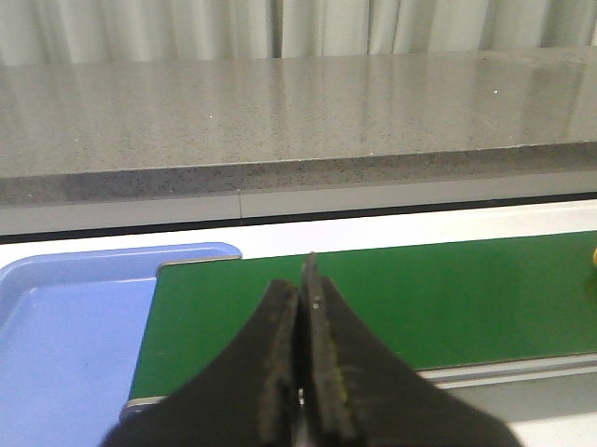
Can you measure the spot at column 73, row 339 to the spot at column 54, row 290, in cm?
I get 9 cm.
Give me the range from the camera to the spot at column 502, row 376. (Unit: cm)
It's roughly 34 cm from the lens.
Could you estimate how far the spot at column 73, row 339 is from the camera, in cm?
Close to 44 cm.
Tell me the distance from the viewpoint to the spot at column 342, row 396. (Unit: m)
It's 0.07 m away.
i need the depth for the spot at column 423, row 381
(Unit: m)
Around 0.07 m.
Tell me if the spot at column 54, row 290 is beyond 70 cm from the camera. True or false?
false
